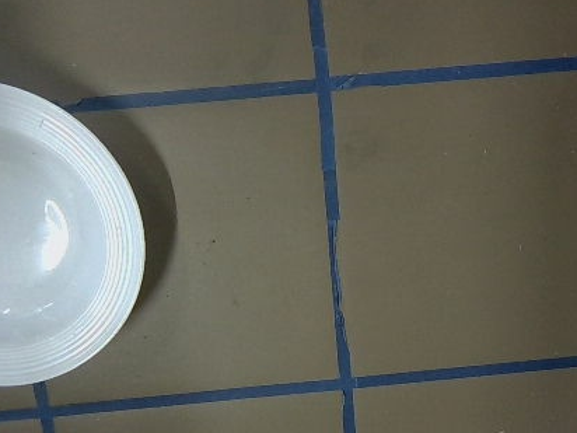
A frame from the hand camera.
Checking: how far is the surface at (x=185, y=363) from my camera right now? around 52.9 cm
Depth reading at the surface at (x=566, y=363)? around 51.6 cm
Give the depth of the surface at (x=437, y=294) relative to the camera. around 50.8 cm
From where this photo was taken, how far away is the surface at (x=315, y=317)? around 51.6 cm
